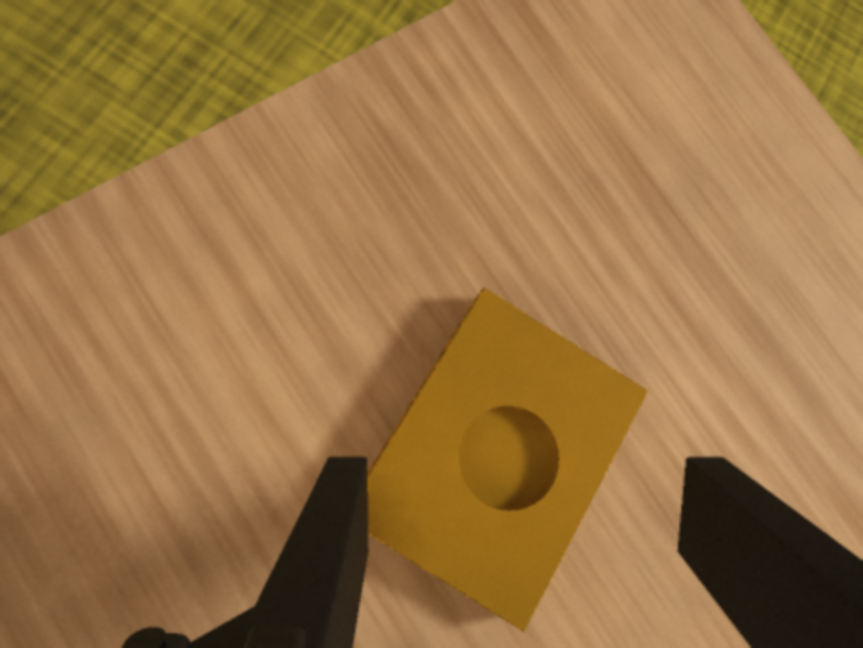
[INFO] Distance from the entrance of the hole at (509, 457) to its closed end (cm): 0.8
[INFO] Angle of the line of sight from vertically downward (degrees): 12
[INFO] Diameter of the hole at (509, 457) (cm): 3.3
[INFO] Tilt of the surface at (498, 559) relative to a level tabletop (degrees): 0
